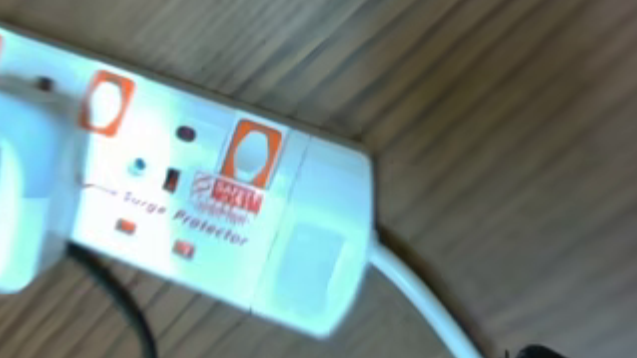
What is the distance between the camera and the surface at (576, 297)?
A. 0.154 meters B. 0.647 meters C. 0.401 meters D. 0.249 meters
D
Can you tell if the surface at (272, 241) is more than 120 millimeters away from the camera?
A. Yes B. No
A
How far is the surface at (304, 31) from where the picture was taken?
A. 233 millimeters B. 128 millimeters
A
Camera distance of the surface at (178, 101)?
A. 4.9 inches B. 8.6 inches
B
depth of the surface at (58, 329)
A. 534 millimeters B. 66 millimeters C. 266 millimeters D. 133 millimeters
C
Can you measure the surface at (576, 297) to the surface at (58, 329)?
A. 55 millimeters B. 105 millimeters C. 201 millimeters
C
